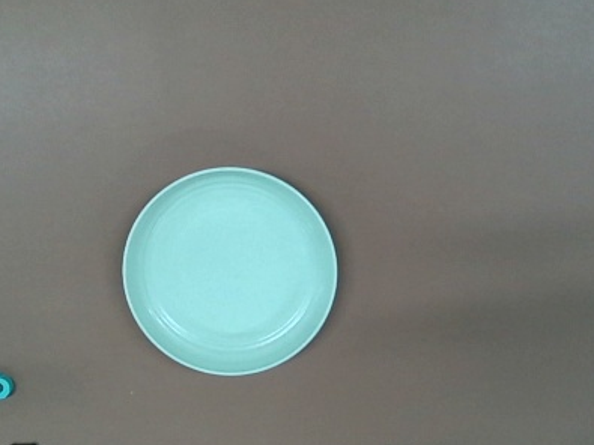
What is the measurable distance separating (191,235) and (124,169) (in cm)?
8.8

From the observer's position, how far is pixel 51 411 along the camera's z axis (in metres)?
0.57

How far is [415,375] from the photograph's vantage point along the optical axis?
1.917 feet

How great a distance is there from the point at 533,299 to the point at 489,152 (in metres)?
0.15

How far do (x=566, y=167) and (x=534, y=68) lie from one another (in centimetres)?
9.6

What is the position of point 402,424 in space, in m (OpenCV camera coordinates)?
(0.107, 0.207, 0.592)

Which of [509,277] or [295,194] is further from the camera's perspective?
[509,277]

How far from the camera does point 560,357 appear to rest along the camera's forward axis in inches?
23.15

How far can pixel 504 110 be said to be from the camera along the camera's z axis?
1.794 ft

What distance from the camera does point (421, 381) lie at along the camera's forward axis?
58.5cm

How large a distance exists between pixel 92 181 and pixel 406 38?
1.035 feet

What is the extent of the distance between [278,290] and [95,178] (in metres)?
0.20

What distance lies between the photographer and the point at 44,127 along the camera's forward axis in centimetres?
52.8

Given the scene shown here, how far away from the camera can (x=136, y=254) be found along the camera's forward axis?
0.53m

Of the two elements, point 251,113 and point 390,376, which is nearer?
point 251,113

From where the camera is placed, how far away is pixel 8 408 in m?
0.57

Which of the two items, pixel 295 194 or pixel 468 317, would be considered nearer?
pixel 295 194

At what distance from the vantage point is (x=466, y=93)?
1.780ft

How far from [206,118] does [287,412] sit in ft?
0.99

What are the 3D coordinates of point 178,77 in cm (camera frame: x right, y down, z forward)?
(-10.8, -13.1, 52.8)

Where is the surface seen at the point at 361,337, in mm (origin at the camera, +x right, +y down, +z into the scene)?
(63, 114, 575)
